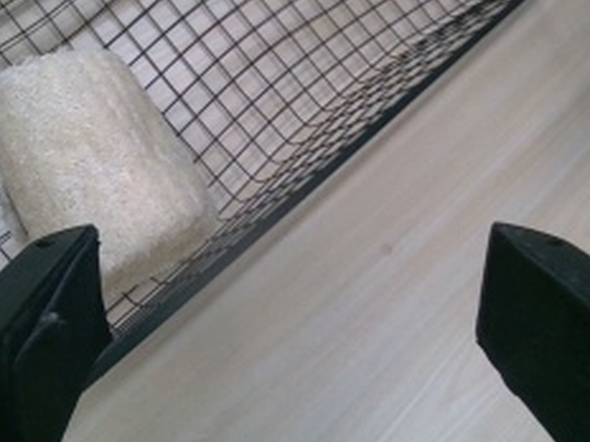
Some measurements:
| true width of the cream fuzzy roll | 5.9 cm |
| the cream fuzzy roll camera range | 17.6 cm |
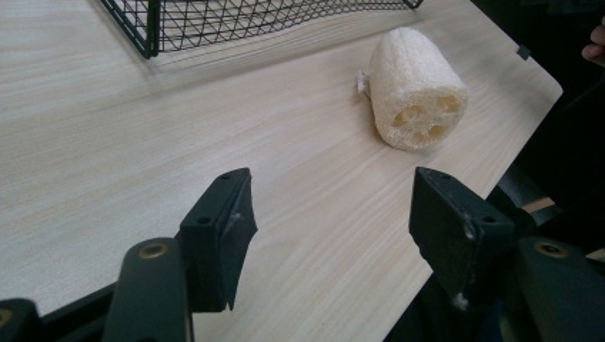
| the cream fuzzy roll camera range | 20.3 cm |
